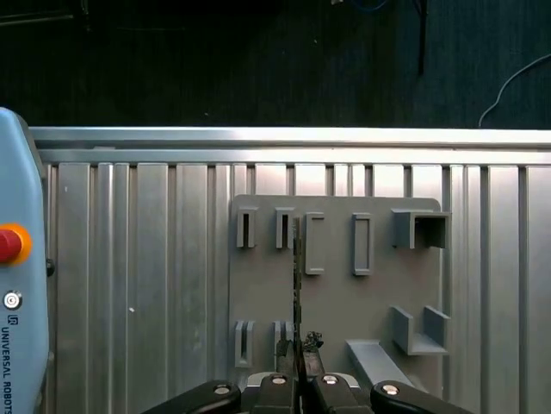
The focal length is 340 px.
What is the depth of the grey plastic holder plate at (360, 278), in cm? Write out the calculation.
Actual span ≈ 20.4 cm
Edge pixels: (230, 292), (438, 296)
Apparent span = √((438 − 230)² + (296 − 292)²) = 208 px
Distance from the camera = focal length × actual span / apparent span = 340 × 20.4 / 208 = 33.3 cm
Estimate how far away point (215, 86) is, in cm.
110.1
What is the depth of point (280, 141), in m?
0.34
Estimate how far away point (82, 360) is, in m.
0.34
